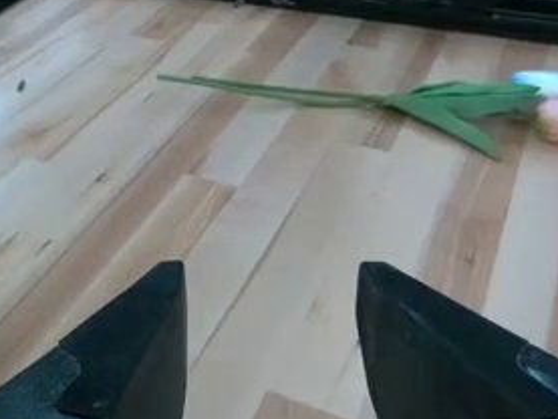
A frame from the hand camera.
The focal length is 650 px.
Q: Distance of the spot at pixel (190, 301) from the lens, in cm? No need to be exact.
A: 39 cm
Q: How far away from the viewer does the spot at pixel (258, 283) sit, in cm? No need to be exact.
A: 40 cm
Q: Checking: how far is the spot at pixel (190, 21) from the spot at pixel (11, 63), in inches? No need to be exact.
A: 8 in
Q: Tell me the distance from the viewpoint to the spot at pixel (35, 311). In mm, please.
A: 383 mm
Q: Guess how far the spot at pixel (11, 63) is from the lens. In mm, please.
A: 625 mm
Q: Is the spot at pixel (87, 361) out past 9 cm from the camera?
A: Nope
